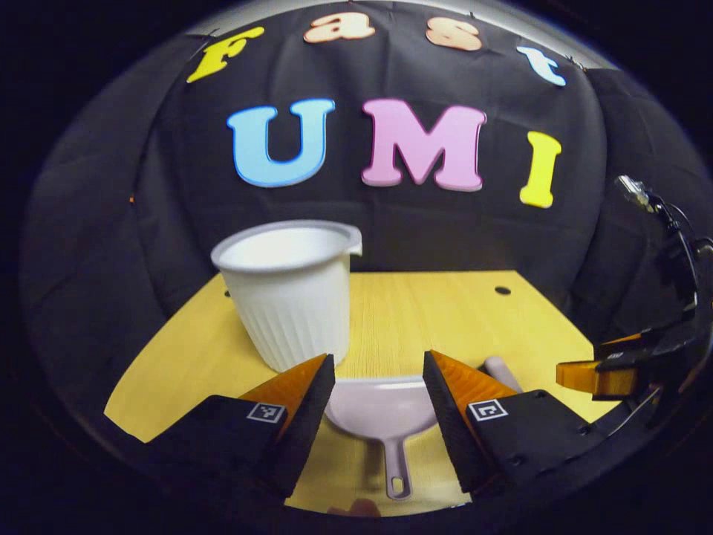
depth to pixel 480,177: 53 cm
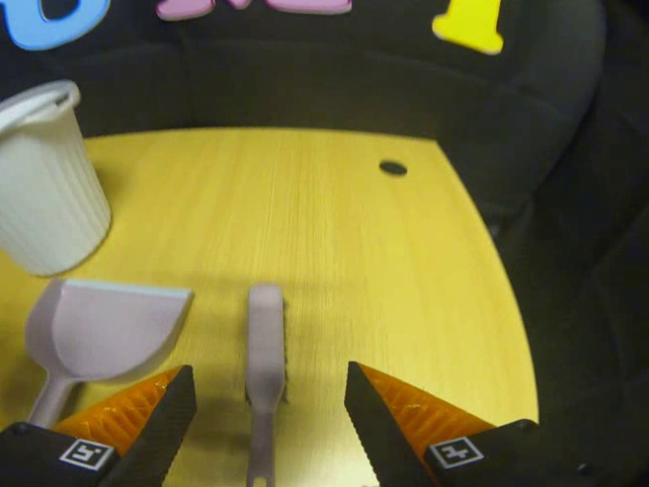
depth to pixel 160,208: 38 cm
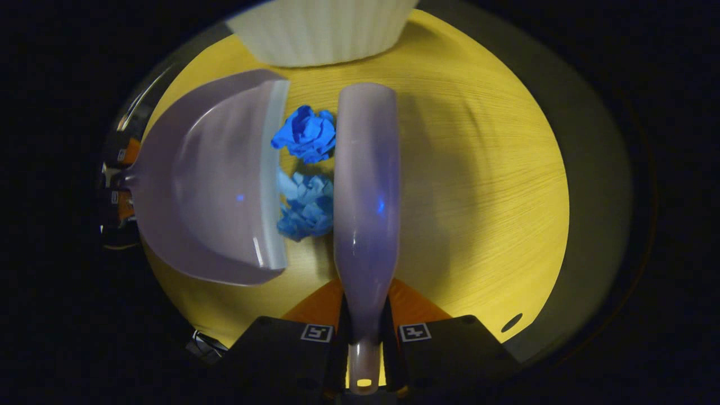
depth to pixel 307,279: 14 cm
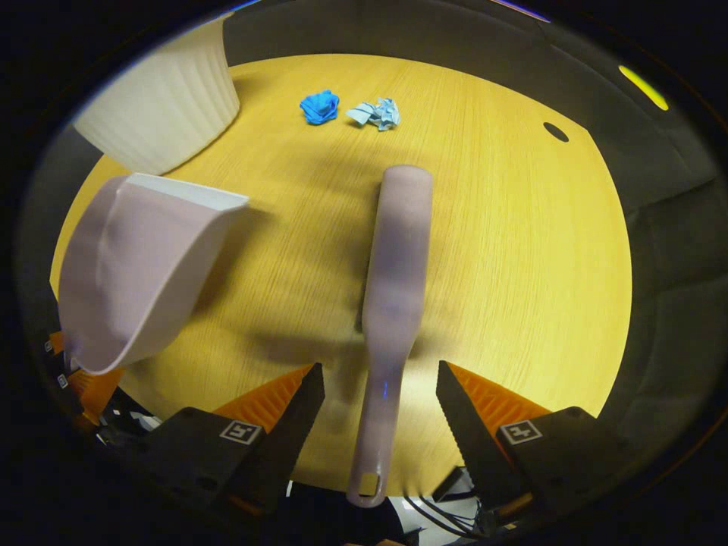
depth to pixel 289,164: 17 cm
